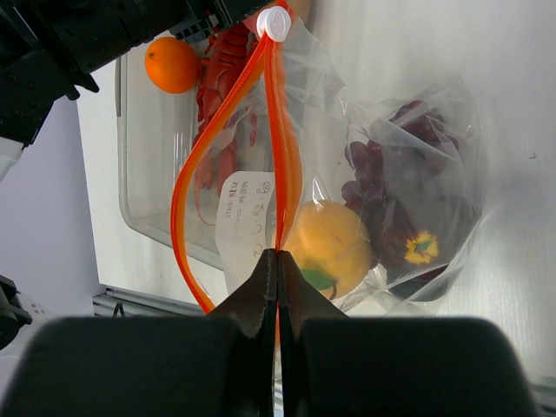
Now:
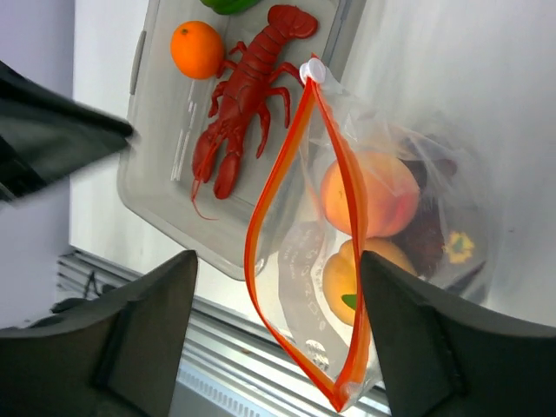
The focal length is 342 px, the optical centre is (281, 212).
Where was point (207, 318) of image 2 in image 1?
hidden
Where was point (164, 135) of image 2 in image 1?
[160, 151]
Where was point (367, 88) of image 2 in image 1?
[345, 42]
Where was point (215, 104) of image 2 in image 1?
[201, 106]
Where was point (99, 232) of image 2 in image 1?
[123, 265]
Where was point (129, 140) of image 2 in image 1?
moved
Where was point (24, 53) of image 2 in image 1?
hidden
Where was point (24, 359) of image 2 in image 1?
on the gripper
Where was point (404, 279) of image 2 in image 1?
on the gripper
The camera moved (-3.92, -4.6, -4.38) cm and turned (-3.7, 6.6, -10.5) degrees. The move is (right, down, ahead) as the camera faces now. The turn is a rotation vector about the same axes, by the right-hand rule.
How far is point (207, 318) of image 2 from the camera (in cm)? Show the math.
In image 1: hidden, so can't triangulate
Depth ≈ 57.0 cm
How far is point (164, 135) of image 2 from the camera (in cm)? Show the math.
In image 1: (160, 151)
Lens distortion: small
Corrected for the turn = (160, 151) rotated by (3.7, -6.6, 10.5) degrees = (128, 98)
Parallax in y = 98 - 135 = -37 px
Pixels from centre = 98 - 212 = -114 px
Depth = (focal length * move down - pixels from centre * move ahead) / parallax = (342 * (-4.6) - (-114) * (-4.38)) / (-37) = (-1573.2 - 499.32) / (-37) = -2072.52 / (-37) = 56.0 cm
